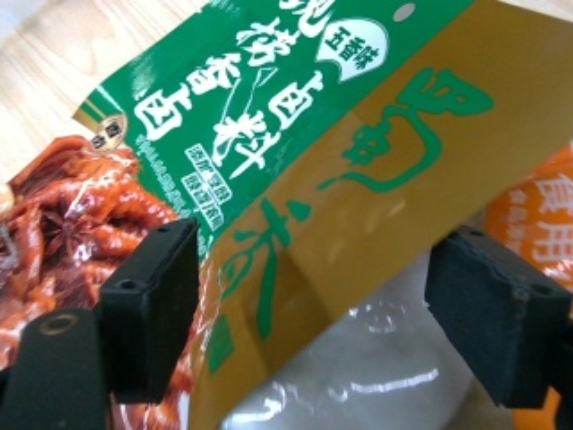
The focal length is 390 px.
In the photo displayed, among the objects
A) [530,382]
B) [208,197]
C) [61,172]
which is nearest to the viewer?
[530,382]

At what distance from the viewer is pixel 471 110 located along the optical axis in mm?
102

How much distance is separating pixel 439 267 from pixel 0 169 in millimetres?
218

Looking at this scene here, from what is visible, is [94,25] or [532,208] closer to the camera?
[532,208]

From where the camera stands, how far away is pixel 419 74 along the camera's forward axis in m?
0.118

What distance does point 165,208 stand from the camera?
0.152 metres

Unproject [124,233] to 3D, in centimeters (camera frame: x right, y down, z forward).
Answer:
(-6.5, 0.8, 15.4)

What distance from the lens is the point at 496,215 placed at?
11.5 cm

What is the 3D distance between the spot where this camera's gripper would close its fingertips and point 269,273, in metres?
0.016

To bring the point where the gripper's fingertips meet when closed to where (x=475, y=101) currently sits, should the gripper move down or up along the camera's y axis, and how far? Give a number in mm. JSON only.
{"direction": "up", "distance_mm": 36}

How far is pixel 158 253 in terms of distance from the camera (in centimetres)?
8.0

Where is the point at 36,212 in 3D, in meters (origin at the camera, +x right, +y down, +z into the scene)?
(-0.112, -0.001, 0.171)

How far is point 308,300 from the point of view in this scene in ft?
0.349

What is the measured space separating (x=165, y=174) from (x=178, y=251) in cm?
8.3

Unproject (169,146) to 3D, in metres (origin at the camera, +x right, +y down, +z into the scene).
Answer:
(-0.049, -0.029, 0.160)

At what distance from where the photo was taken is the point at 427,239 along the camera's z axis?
8.8 cm

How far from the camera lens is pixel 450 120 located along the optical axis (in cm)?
10.4

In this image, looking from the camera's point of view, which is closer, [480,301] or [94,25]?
[480,301]

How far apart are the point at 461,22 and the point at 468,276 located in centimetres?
8.1

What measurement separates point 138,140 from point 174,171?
0.079ft

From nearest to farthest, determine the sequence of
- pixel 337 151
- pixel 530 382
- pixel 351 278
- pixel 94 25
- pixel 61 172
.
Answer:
pixel 530 382 < pixel 351 278 < pixel 337 151 < pixel 61 172 < pixel 94 25

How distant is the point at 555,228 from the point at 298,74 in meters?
0.102

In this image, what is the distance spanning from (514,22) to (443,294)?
7.6cm

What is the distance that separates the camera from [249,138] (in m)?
0.152

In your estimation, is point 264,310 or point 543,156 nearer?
point 543,156

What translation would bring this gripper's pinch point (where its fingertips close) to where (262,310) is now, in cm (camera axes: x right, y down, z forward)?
(-1.3, 2.2, 0.2)

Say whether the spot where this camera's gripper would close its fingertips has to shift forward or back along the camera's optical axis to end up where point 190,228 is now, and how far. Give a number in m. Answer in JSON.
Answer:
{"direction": "back", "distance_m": 0.019}
